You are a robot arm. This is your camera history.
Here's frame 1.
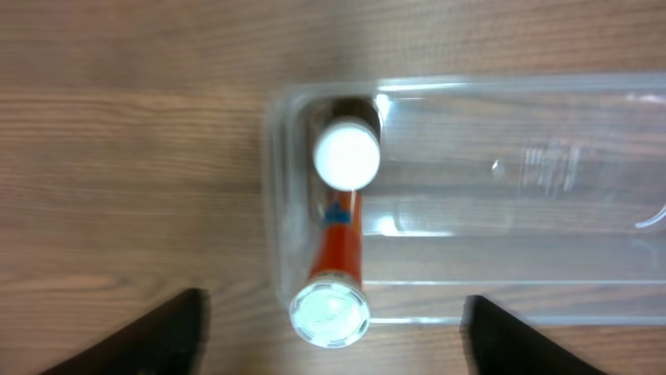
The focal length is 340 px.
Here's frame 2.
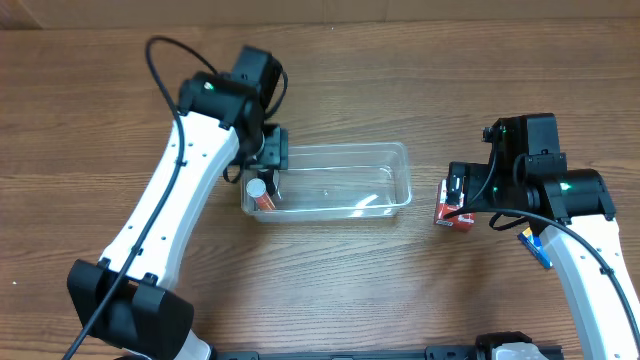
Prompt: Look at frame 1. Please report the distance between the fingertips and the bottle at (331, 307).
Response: 5.1 cm

